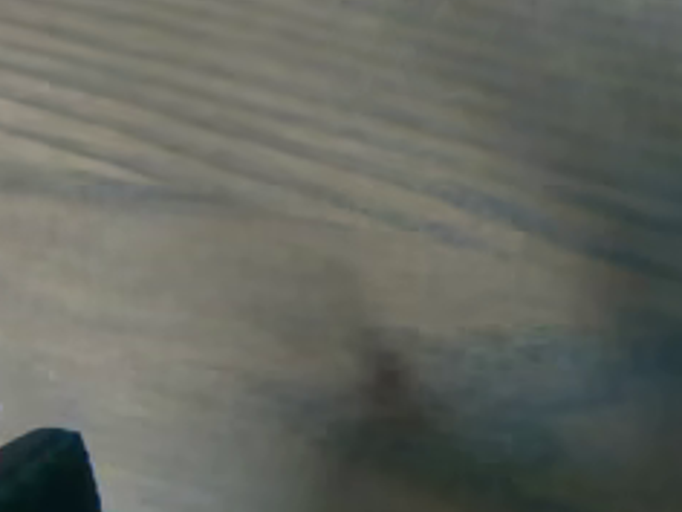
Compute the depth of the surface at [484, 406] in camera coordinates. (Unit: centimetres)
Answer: 17.8 centimetres
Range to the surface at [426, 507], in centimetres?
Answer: 17.4 centimetres
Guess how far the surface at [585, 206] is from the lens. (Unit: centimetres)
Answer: 18.7 centimetres
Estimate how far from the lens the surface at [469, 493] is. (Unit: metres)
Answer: 0.173 metres
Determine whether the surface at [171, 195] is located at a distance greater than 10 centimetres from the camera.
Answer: yes
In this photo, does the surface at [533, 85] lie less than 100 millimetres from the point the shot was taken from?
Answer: no
